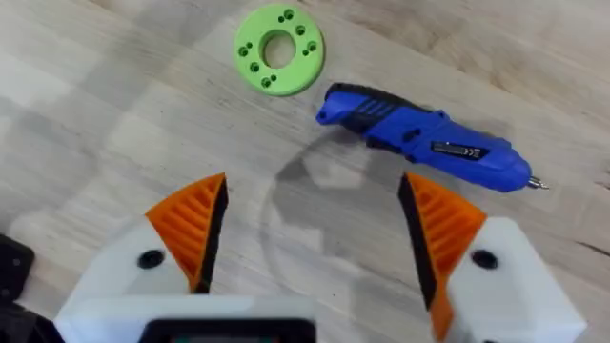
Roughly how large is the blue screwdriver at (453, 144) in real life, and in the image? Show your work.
Real span ≈ 19.6 cm
Edges: (325, 102), (531, 171)
Span in the image = sqrt((531 - 325)^2 + (171 - 102)^2) = 217 px
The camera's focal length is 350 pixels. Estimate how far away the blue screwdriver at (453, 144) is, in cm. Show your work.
Depth = focal length * real span / span in the image = 350 * 19.6 / 217 = 31.6 cm
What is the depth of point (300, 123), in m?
0.366
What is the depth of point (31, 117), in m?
0.393
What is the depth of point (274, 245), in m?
0.380
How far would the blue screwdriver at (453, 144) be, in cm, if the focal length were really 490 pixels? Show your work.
Depth = focal length * real span / span in the image = 490 * 19.6 / 217 = 44.3 cm
